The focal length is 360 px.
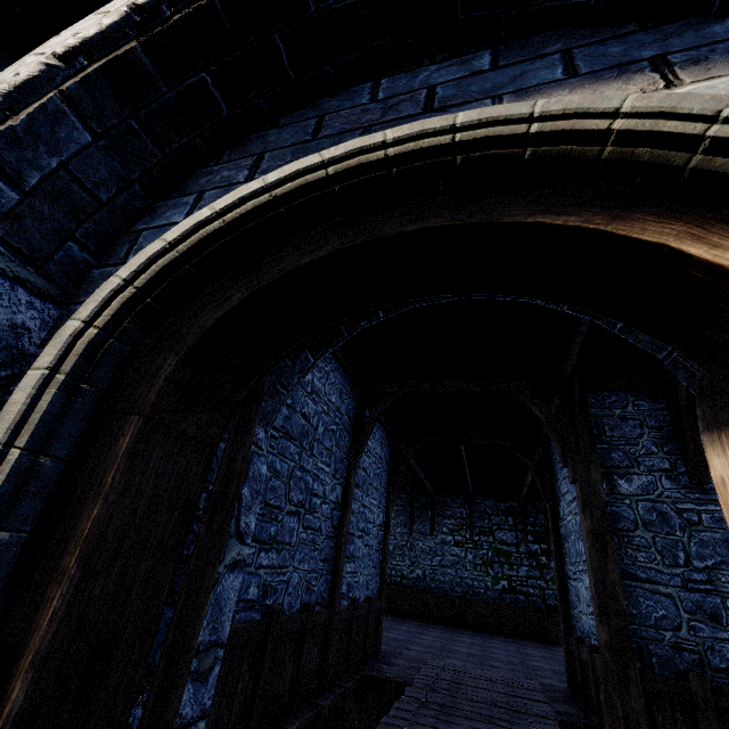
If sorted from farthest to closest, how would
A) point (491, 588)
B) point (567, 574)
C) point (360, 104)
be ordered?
point (491, 588)
point (567, 574)
point (360, 104)

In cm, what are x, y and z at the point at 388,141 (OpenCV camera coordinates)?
(7, -67, 110)

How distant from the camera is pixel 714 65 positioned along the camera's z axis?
1.04 m

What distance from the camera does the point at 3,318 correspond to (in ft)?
4.06

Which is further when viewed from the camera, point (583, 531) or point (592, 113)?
point (583, 531)

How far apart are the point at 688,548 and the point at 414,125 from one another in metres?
6.53

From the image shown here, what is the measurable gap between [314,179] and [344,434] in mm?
5862

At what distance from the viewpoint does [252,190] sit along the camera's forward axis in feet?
3.85

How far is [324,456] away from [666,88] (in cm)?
549

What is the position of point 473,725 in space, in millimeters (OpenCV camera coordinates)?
(1289, 4273, 4320)

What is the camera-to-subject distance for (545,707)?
531 centimetres

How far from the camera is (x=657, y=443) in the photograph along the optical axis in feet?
18.4

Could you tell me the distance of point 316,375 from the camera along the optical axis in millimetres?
5648

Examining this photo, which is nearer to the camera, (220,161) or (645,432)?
(220,161)

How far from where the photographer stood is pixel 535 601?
14.4 m

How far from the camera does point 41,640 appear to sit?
85 cm

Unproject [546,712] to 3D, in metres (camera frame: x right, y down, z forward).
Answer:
(2.55, 4.89, 5.12)

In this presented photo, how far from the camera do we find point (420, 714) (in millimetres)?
4426

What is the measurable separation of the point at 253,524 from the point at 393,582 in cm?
1614

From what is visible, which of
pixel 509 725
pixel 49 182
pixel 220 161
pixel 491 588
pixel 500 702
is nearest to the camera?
pixel 49 182

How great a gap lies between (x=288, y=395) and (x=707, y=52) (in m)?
2.68

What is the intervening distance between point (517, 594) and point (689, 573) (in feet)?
39.2

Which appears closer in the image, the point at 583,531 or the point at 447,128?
the point at 447,128
